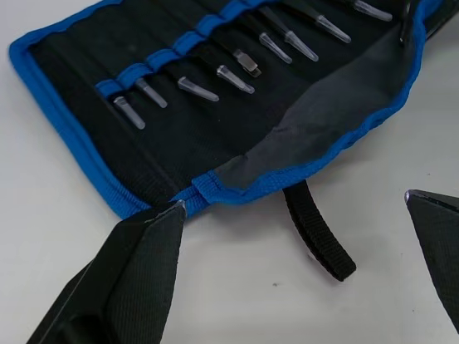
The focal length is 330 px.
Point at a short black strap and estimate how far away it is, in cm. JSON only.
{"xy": [319, 240], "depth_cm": 13.1}
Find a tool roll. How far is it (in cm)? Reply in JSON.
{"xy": [202, 90], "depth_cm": 17.3}
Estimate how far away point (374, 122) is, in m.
0.144
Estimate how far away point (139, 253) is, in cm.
6.8
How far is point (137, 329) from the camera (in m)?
0.067
